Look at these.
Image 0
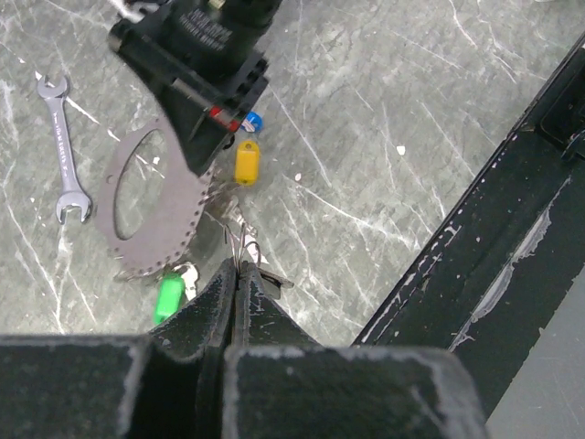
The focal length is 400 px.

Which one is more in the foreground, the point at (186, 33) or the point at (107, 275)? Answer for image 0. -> point at (186, 33)
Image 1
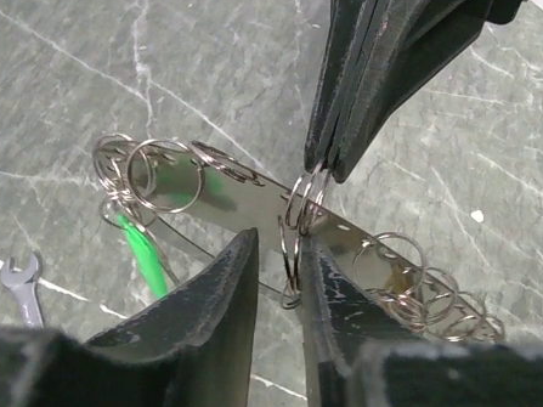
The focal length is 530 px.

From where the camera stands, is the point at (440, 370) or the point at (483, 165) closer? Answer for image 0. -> point at (440, 370)
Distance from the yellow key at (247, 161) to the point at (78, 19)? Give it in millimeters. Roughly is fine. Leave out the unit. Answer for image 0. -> 270
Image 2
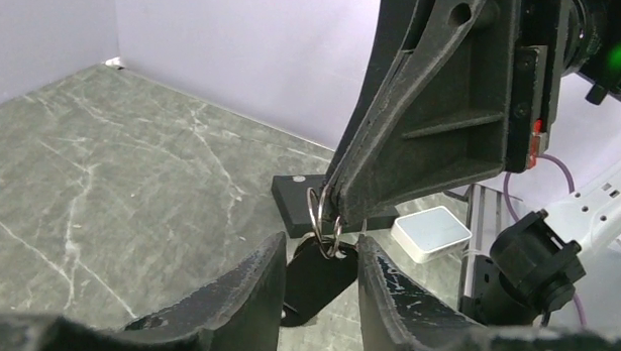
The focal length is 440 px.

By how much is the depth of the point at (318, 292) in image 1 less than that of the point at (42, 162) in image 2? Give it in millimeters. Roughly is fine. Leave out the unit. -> 486
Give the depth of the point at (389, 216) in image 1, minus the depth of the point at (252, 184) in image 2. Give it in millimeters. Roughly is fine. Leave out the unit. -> -227
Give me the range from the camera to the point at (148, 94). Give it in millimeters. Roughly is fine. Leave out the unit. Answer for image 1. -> 526
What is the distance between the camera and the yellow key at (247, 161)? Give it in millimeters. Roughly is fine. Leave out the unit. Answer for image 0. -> 366
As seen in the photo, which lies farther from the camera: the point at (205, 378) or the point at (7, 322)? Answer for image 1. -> point at (7, 322)
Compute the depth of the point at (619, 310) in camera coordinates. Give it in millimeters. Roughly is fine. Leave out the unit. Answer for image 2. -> 572
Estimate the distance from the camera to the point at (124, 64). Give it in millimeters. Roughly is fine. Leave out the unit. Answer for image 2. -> 880
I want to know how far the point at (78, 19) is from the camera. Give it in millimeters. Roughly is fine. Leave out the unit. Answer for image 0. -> 424
